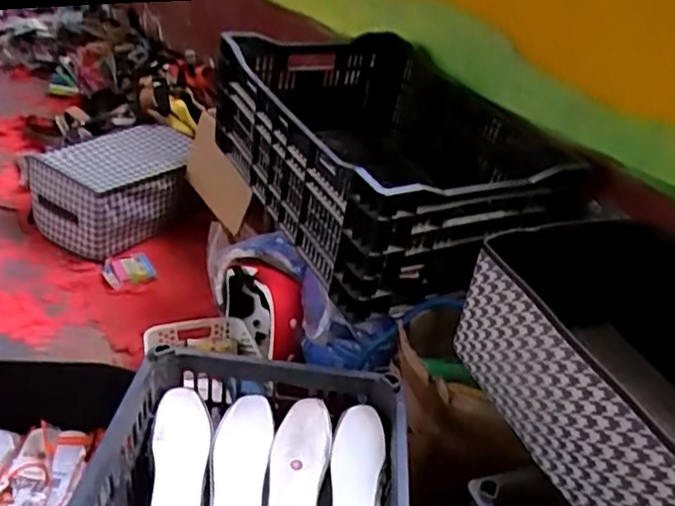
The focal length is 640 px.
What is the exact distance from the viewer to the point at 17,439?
994mm

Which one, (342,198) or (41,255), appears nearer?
(342,198)

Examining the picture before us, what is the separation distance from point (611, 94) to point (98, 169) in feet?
4.001

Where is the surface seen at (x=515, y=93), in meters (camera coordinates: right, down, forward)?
(0.333, -0.298, 1.192)

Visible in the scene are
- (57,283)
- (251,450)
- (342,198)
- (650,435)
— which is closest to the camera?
(650,435)

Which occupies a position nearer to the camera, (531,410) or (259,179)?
(531,410)

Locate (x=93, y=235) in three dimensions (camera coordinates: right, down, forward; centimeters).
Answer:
(-61.0, -4.3, 159.4)

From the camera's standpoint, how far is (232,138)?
1.185 metres

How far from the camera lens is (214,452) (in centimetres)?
84.4

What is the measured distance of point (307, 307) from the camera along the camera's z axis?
1.078m

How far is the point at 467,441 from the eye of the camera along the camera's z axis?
85.9cm

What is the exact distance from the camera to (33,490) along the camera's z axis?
91.5 cm

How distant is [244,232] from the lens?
1407mm

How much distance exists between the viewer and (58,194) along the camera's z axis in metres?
1.580

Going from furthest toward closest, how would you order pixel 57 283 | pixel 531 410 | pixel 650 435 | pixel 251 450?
1. pixel 57 283
2. pixel 251 450
3. pixel 531 410
4. pixel 650 435

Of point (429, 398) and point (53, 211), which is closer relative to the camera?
point (429, 398)

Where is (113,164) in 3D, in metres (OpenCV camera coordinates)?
(-0.568, -0.223, 1.618)

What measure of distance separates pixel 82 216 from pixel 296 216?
773mm

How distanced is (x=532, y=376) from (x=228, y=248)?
694 mm

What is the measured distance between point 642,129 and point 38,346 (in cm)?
117.4

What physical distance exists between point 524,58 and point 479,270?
1.739 feet

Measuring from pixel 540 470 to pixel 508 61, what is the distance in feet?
2.478

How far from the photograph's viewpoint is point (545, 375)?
0.696m
